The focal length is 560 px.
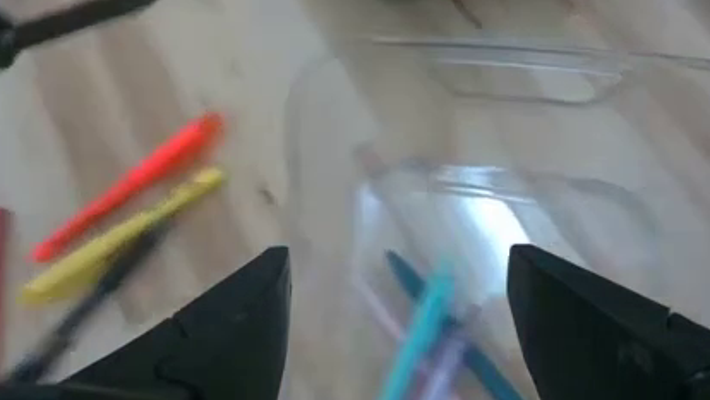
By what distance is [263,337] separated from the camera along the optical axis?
8.4 centimetres

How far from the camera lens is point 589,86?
299mm

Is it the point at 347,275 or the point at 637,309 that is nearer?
the point at 637,309

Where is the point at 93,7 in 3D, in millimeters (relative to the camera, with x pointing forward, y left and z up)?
(199, 97, 71)

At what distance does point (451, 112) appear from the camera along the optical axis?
30.8 centimetres

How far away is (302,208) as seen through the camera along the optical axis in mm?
307

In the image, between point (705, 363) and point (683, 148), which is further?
point (683, 148)

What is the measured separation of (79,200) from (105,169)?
24 mm

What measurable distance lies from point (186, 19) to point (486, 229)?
23.0 centimetres

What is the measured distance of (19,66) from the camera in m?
0.366

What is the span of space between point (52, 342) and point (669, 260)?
1.066ft

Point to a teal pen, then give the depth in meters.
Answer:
(409, 347), 0.259 meters

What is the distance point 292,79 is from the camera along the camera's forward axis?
12.96 inches

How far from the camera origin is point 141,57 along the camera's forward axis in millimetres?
352

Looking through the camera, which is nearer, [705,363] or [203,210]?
[705,363]

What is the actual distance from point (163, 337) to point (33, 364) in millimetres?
291

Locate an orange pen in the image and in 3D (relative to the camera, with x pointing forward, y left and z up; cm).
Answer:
[131, 184], at (32.1, 13.0, 0.9)

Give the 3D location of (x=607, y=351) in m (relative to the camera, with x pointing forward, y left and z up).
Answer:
(0.074, -0.033, -0.020)

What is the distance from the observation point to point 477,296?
28.0 cm

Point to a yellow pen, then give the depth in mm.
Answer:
(124, 239), 312 mm
